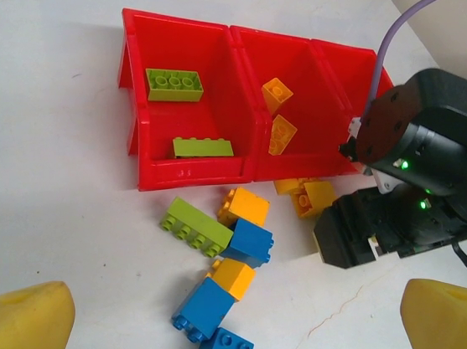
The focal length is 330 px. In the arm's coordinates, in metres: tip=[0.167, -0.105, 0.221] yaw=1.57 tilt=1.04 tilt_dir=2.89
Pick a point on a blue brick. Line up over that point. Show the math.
Blue brick: pixel (203, 310)
Where the gripper would land: (134, 346)
Gap right in the picture ≈ 0.048 m
Gap up in the picture ≈ 0.025 m
Picture right, in the arm's axes = (cos(yaw), sin(yaw)) = (cos(1.57), sin(1.57)) = (0.001, 1.000)
Picture up, in the arm's axes = (-sin(yaw), cos(yaw)) = (-1.000, 0.001)
Move = gap right · picture right + gap up · picture up = 0.048 · (0.001, 1.000) + 0.025 · (-1.000, 0.001) = (-0.025, 0.048) m
New position = tip + move = (0.167, -0.105) + (-0.025, 0.048) = (0.142, -0.057) m
Length of the move = √((-0.025)² + 0.048²) = 0.054 m
Lined up to begin with (within 0.02 m)? 0.054 ≥ 0.02, so no
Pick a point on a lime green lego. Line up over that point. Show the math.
Lime green lego: pixel (169, 85)
Where the gripper would land: (134, 346)
Gap right in the picture ≈ 0.000 m
Gap up in the picture ≈ 0.263 m
Picture right, in the arm's axes = (cos(yaw), sin(yaw)) = (cos(1.57), sin(1.57)) = (0.001, 1.000)
Picture up, in the arm's axes = (-sin(yaw), cos(yaw)) = (-1.000, 0.001)
Move = gap right · picture right + gap up · picture up = 0.000 · (0.001, 1.000) + 0.263 · (-1.000, 0.001) = (-0.263, 0.000) m
New position = tip + move = (0.167, -0.105) + (-0.263, 0.000) = (-0.096, -0.105) m
Length of the move = √((-0.263)² + 0.000²) = 0.263 m
Lined up to begin with (within 0.02 m)? 0.263 ≥ 0.02, so no
